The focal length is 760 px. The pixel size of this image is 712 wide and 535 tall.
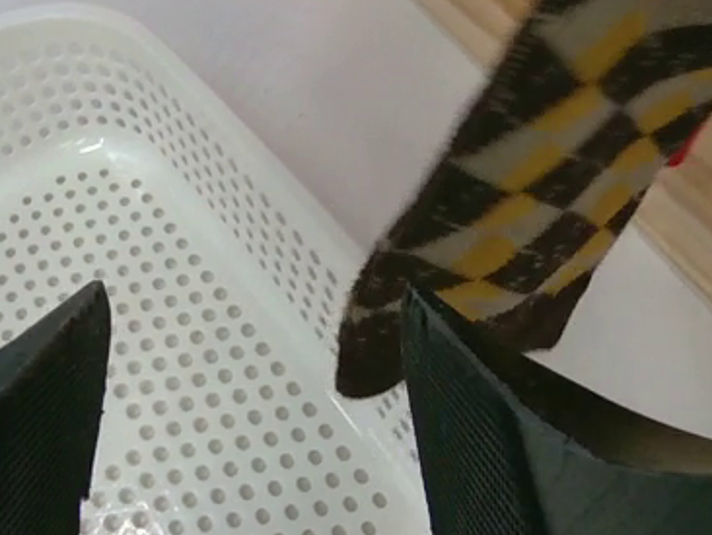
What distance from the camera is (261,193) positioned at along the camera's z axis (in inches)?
12.45

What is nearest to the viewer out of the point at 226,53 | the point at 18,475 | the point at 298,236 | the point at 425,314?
the point at 18,475

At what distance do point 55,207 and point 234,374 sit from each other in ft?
0.458

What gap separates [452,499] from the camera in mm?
115

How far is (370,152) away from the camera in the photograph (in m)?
0.412

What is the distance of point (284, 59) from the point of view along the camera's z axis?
443 millimetres

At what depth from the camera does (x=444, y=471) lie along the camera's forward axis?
120 millimetres

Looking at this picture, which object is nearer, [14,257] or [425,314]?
[425,314]

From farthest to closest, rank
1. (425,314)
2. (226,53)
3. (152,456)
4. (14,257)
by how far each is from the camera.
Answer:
(226,53)
(14,257)
(152,456)
(425,314)

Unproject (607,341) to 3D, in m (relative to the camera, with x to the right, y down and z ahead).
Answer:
(0.112, 0.032, 0.362)

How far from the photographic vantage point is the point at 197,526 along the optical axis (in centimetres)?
32.2

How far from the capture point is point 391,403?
1.025 feet

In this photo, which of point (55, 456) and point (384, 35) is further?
point (384, 35)

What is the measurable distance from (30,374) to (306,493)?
246 mm

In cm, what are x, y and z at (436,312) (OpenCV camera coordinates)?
(1.3, 0.7, 12.9)

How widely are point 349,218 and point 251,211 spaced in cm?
7.0

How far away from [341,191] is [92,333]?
27.9cm

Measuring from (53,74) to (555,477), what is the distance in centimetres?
36.3

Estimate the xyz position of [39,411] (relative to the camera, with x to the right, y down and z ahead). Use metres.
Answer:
(-0.042, 0.019, 0.099)

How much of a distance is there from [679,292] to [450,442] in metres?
0.292

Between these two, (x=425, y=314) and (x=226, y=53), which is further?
(x=226, y=53)

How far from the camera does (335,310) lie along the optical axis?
0.317m

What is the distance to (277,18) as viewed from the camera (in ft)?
1.504
